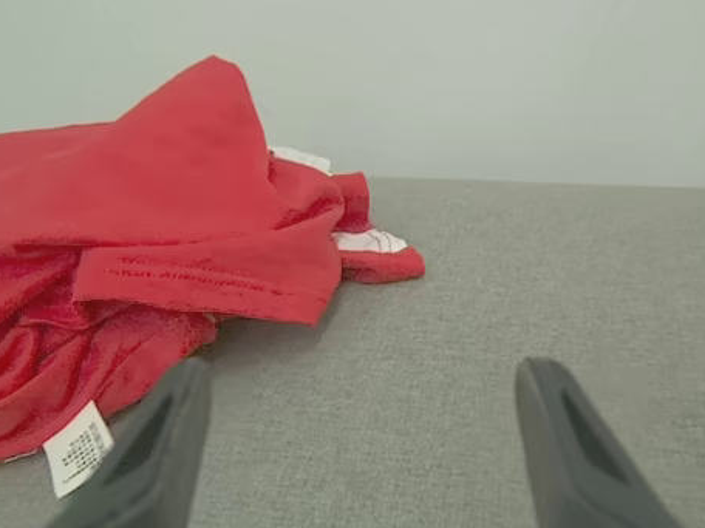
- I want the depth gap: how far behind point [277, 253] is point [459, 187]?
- approx. 7.3 inches
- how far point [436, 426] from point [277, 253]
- approx. 3.9 inches
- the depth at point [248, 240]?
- approx. 12.3 inches
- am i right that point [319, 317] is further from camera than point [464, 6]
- nope
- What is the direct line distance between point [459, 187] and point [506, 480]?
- approx. 11.1 inches
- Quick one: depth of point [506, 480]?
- approx. 10.0 inches
